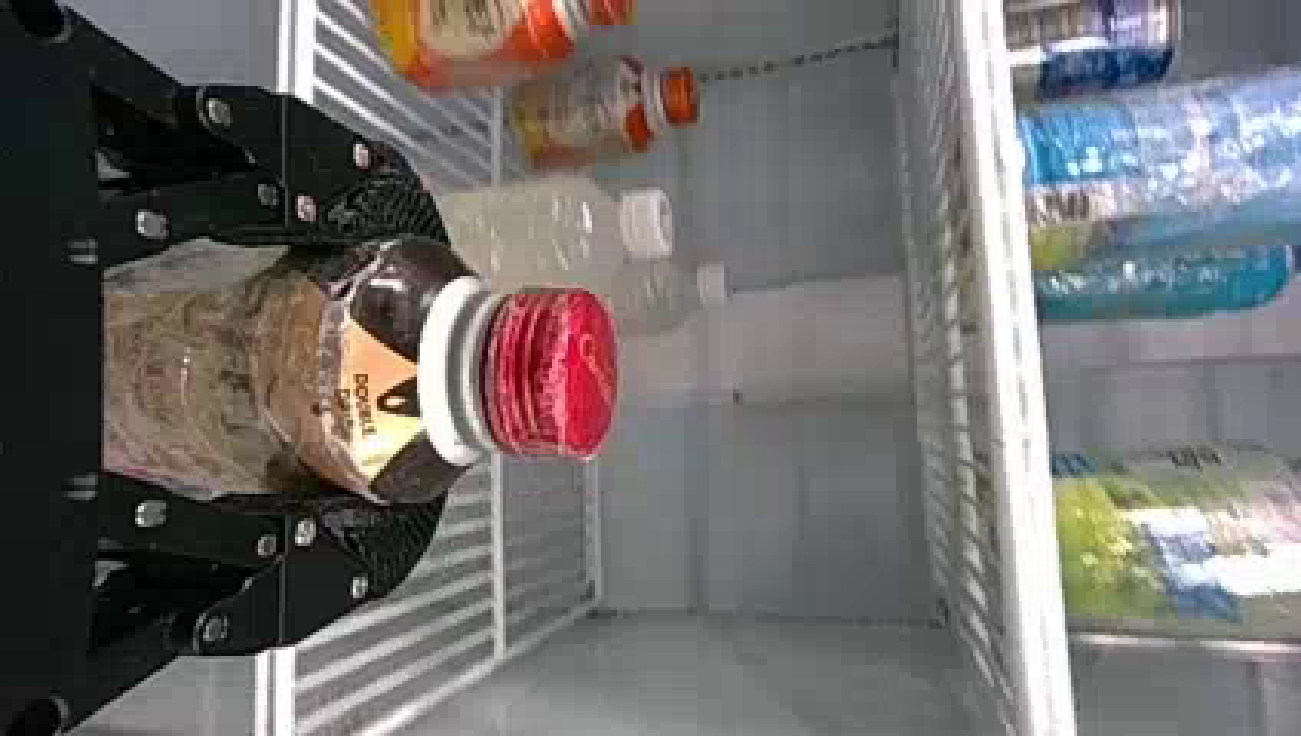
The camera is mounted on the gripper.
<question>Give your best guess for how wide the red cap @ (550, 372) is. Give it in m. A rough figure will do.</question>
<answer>About 0.03 m, judging by the image.</answer>
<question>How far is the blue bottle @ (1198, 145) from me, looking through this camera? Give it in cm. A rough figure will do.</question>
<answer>It's roughly 23 cm from the lens.</answer>
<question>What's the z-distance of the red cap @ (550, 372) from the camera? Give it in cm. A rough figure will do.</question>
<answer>About 14 cm from the camera.</answer>
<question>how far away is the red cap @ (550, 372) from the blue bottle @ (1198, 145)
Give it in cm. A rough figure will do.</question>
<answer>About 24 cm.</answer>
